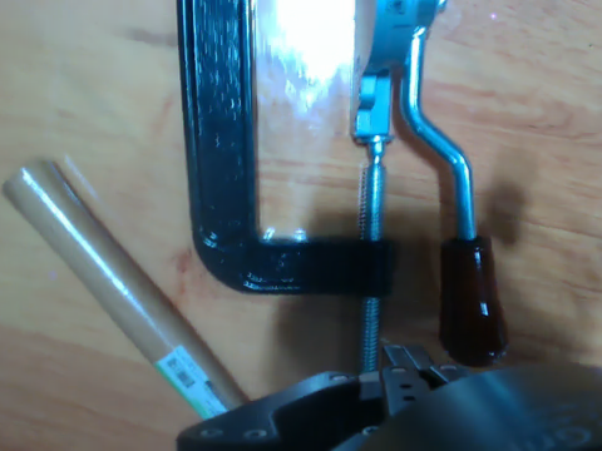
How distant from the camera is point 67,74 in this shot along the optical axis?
374 millimetres

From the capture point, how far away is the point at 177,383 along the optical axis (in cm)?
38.1

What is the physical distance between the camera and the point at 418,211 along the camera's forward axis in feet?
1.27

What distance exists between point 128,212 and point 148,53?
4.21 inches

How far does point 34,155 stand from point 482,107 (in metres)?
0.30

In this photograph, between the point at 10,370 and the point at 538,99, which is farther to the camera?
the point at 10,370

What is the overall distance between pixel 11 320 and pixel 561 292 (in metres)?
0.39

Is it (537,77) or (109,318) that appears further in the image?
(109,318)

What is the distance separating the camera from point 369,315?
386 mm

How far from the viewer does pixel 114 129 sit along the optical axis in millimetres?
381

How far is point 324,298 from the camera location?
15.77 inches

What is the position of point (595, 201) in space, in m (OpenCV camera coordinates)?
(0.199, -0.017, 0.383)

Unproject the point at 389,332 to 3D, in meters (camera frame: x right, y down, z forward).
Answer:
(0.063, 0.077, 0.404)

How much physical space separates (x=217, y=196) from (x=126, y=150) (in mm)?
70

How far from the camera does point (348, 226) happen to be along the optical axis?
0.39 meters

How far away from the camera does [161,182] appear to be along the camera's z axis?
0.39 meters

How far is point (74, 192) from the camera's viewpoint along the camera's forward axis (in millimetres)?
389

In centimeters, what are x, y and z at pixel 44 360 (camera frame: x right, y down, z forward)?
(-18.5, 9.7, 41.2)

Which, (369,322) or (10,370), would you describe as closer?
(369,322)

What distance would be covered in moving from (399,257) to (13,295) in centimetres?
27.3

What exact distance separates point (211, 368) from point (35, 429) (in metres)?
0.15
